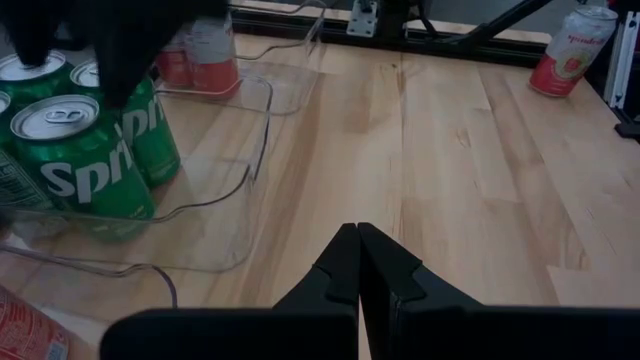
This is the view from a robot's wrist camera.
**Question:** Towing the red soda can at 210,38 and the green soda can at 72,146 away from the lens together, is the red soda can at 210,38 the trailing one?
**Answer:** no

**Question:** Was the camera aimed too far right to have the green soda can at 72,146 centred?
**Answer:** yes

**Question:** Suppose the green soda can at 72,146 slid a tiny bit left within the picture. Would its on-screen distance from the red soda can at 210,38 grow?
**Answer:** yes

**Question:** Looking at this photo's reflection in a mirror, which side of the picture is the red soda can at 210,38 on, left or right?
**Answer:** right

